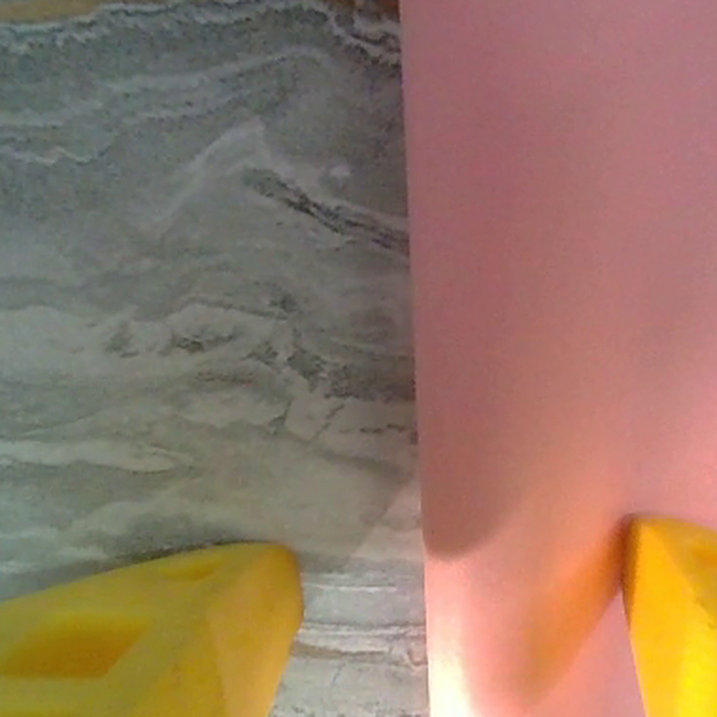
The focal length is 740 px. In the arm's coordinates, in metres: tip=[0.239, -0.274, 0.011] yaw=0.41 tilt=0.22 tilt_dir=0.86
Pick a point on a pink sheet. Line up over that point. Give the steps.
Pink sheet: at (716, 72)
Spot straight below the gripper: (444, 560)
Gap right in the picture ≈ 0.028 m
Gap up in the picture ≈ 0.059 m
Picture right, in the arm's axes = (cos(yaw), sin(yaw)) = (cos(0.41), sin(0.41)) = (0.917, 0.399)
Picture up, in the arm's axes = (-sin(yaw), cos(yaw)) = (-0.399, 0.917)
Move = gap right × picture right + gap up × picture up = 0.028 × (0.917, 0.399) + 0.059 × (-0.399, 0.917) = (0.002, 0.065) m
Goal = tip + move = (0.239, -0.274) + (0.002, 0.065) = (0.241, -0.209) m
Length of the move = √(0.002² + 0.065²) = 0.065 m
Already lined up (within 0.02 m)? 0.065 ≥ 0.02, so no
